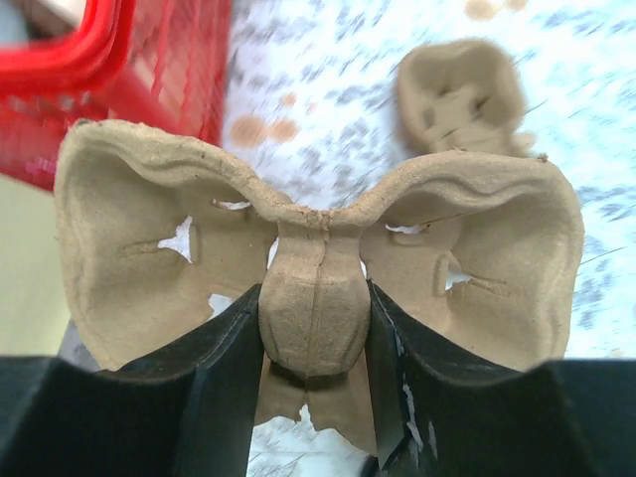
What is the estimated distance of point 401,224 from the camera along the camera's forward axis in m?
0.158

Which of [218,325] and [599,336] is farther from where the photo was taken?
[599,336]

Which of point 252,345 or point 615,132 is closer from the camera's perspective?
point 252,345

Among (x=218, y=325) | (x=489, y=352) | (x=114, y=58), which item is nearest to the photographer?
(x=218, y=325)

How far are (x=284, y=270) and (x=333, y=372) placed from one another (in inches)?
1.55

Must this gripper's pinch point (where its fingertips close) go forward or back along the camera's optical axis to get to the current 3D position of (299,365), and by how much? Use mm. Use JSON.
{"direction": "back", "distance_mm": 21}

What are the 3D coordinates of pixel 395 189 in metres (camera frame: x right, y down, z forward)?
(0.023, -0.016, 0.118)

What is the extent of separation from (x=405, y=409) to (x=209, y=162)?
0.302 feet

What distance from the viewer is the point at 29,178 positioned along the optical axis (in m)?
0.361

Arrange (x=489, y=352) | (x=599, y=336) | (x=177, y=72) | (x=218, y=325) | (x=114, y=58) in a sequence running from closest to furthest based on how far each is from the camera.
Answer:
1. (x=218, y=325)
2. (x=489, y=352)
3. (x=114, y=58)
4. (x=177, y=72)
5. (x=599, y=336)

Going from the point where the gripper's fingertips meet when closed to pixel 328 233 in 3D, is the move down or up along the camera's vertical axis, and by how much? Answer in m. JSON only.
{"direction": "up", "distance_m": 0.022}

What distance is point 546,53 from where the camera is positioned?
0.411 m

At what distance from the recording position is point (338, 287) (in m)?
0.118

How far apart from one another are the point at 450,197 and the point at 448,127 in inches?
10.66

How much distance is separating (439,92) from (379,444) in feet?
1.175

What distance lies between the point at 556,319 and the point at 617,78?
1.254ft

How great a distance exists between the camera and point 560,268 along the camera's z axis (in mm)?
145

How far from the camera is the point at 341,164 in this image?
0.406m

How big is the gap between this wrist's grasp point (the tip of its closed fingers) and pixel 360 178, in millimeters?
268

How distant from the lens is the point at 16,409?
3.2cm

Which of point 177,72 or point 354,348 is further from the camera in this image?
point 177,72

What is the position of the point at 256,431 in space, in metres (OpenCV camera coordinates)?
(-0.056, 0.172, 0.354)

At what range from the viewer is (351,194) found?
0.397 meters

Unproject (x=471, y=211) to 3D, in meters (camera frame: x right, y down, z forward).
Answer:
(0.055, -0.011, 0.139)

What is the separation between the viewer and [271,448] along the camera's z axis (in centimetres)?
35.0

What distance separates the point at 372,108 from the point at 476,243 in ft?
0.968

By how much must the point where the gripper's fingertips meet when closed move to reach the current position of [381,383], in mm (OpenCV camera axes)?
(18, 18, -46)
